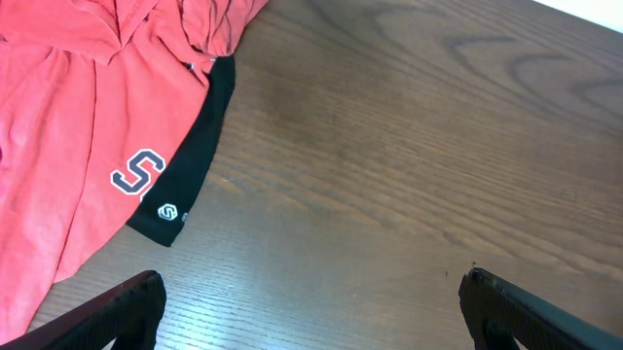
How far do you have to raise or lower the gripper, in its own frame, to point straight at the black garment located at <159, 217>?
10.9cm down
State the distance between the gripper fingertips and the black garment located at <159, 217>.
27.8cm
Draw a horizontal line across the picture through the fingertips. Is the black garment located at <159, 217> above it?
yes
